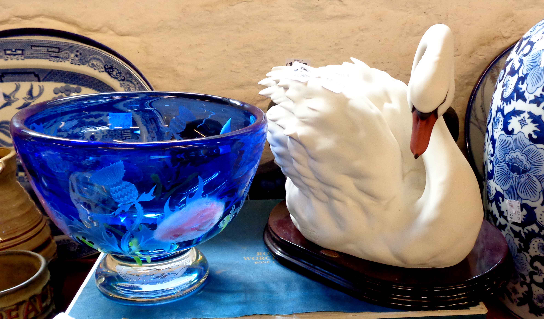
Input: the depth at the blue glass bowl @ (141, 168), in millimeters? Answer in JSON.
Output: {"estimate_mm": 437}
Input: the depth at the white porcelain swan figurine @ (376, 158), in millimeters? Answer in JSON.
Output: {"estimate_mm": 508}
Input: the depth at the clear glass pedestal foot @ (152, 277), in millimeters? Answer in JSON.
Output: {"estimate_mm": 534}
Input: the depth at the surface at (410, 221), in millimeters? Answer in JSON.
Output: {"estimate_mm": 527}
